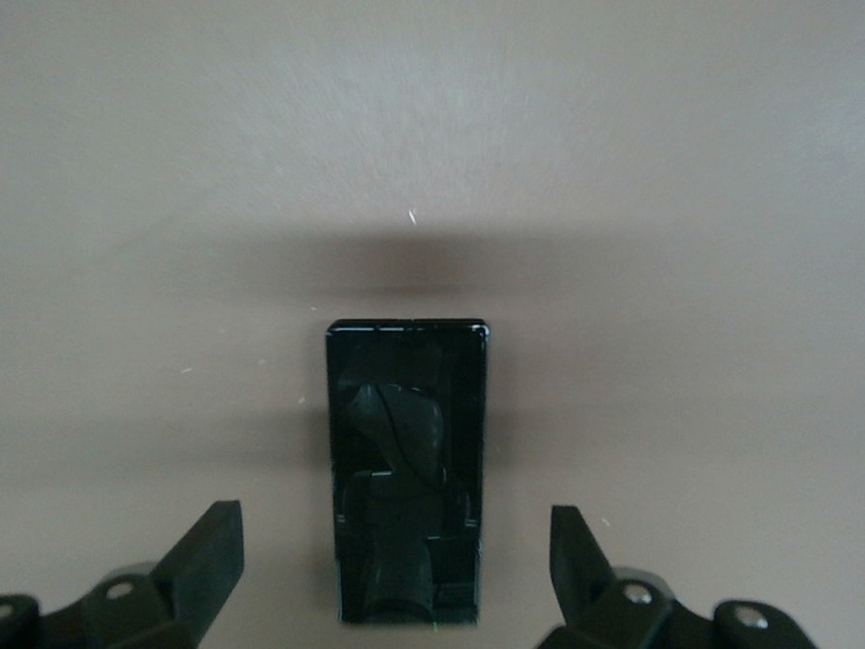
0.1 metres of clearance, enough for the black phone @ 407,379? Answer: yes
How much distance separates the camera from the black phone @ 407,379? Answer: Maybe 22.9 centimetres.
